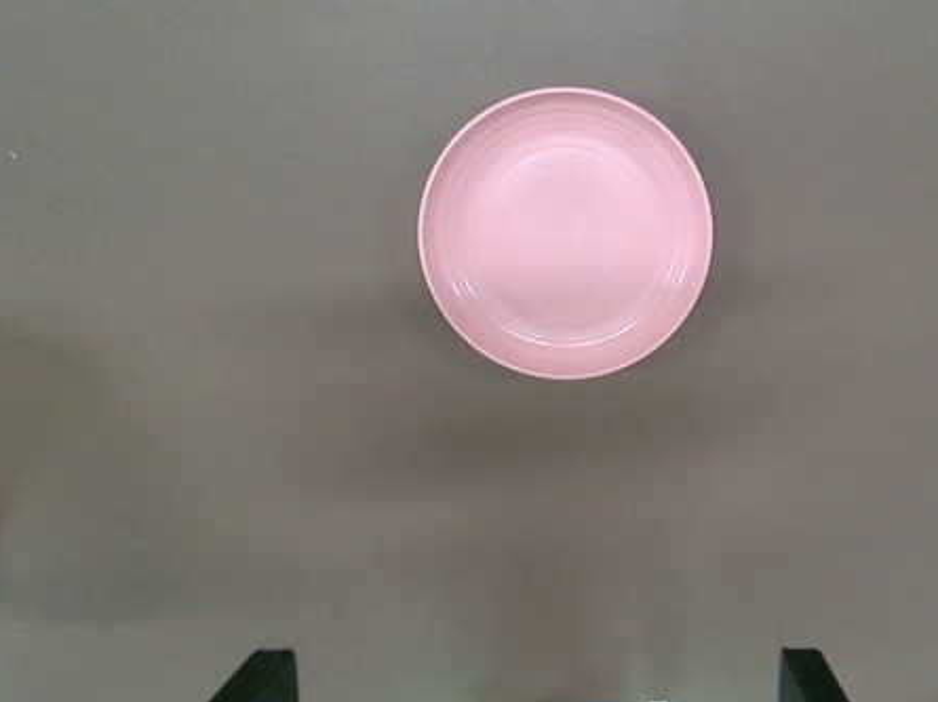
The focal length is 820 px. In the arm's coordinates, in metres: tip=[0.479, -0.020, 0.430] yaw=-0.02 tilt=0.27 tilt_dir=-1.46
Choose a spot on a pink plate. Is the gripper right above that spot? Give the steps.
Pink plate: at (568, 232)
Going straight down, the gripper lands at: (553, 234)
Gap right in the image ≈ 0.010 m
Gap up in the image ≈ 0.001 m
Image right, in the arm's axes = (cos(yaw), sin(yaw)) = (cos(-0.02), sin(-0.02)) = (1.000, -0.020)
Image up, in the arm's axes = (-sin(yaw), cos(yaw)) = (0.020, 1.000)
Move = gap right * image right + gap up * image up = 0.010 * (1.000, -0.020) + 0.001 * (0.020, 1.000) = (0.010, 0.001) m
Goal = tip + move = (0.479, -0.020) + (0.010, 0.001) = (0.489, -0.019) m
Distance to move = sqrt(0.010^2 + 0.001^2) = 0.010 m
Lined up (within 0.02 m)? 0.010 < 0.02, so yes
